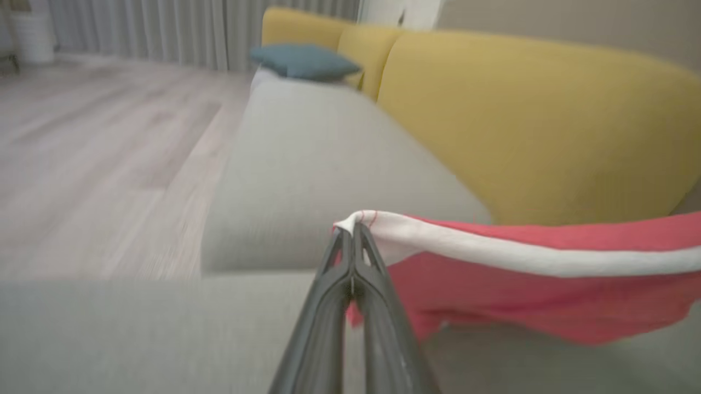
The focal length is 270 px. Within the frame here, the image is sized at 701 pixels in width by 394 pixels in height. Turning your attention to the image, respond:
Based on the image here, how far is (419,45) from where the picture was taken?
1.007 m

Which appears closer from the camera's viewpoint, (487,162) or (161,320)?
(161,320)

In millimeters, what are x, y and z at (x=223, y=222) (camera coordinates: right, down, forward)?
(-198, 21, 414)

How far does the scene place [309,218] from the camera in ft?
1.402

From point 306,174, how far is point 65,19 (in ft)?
12.427

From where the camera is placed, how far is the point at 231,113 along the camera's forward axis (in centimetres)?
179.1

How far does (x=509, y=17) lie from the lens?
0.967 metres

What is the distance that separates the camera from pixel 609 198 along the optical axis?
44.8 cm

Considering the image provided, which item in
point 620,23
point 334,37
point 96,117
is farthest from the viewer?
point 334,37

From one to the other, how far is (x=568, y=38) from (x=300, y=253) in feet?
3.263

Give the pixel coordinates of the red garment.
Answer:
(521, 296)

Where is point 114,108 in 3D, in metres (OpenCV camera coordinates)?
(-1.382, -0.589, 1.509)

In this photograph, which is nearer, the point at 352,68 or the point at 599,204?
the point at 599,204

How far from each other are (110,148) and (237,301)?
1.351 m

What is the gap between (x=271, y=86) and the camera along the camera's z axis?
3.570ft

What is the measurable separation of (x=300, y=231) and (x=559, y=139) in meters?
0.487

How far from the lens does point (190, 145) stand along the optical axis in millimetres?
1297

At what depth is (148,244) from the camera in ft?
2.436
